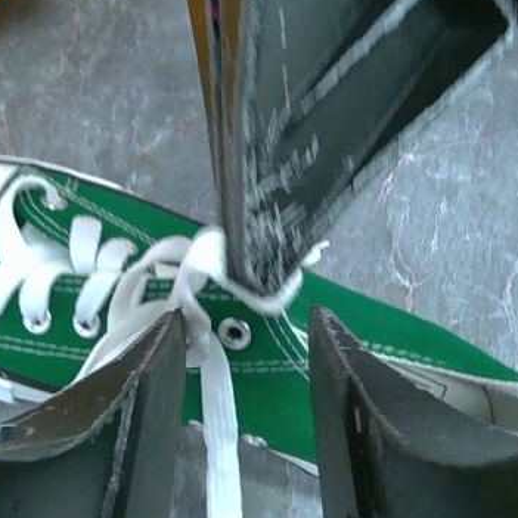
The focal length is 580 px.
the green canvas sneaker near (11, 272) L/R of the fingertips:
left
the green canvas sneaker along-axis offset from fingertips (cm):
3.5
